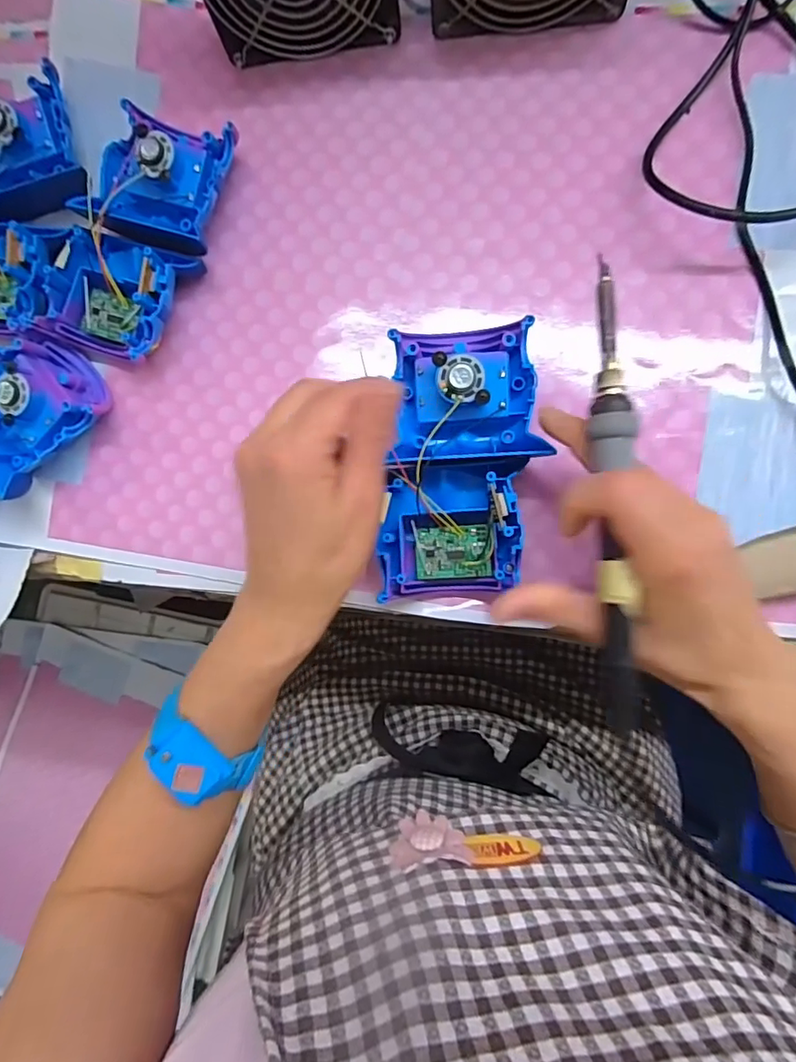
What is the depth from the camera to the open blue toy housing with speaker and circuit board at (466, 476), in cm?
30.9
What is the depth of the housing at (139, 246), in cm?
35.5
